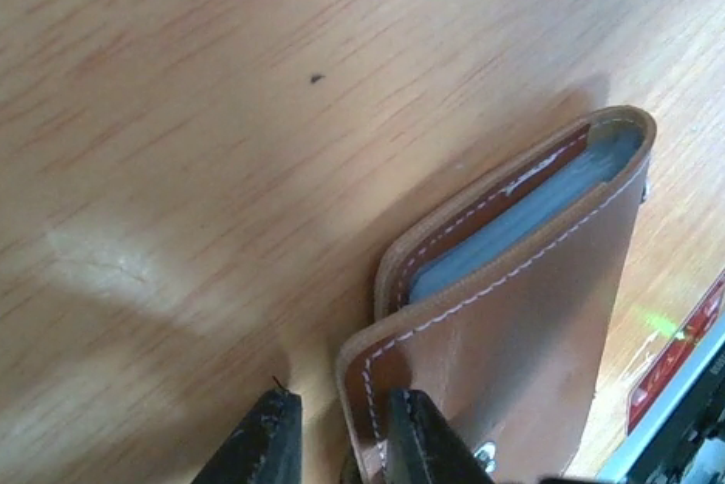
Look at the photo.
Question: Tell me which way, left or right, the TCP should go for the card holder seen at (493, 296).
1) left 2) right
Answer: 2

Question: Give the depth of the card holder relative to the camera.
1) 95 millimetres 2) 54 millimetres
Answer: 1

